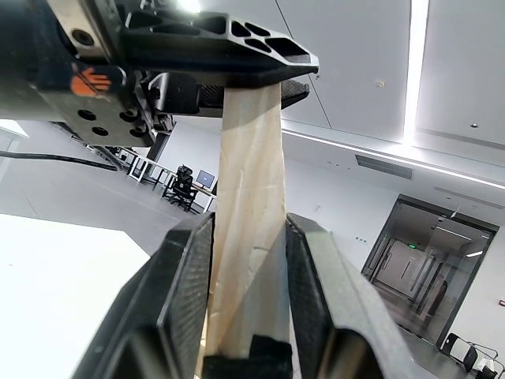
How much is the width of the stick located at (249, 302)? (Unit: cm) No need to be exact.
roughly 3 cm
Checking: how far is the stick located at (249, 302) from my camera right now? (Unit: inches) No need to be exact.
roughly 3 in
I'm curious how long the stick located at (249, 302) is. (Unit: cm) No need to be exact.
roughly 11 cm
